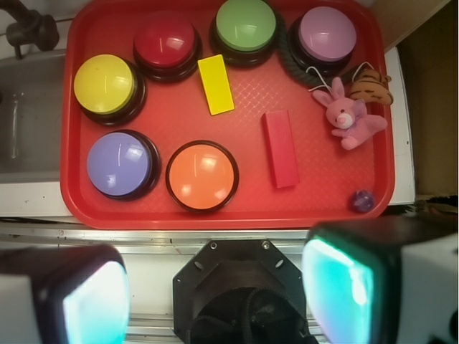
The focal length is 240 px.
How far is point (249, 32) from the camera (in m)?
0.272
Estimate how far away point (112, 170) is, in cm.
26.4
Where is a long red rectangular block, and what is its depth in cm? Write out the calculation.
Position in the image: (276, 121)
Edge pixels: (274, 112), (288, 185)
Apparent size = sqrt((288 - 274)**2 + (185 - 112)**2) = 74 px
Physical size ~ 9.0 cm
Distance from the camera = focal length * physical size / apparent size = 240 * 9.0 / 74 = 29.2 cm
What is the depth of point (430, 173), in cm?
28.3
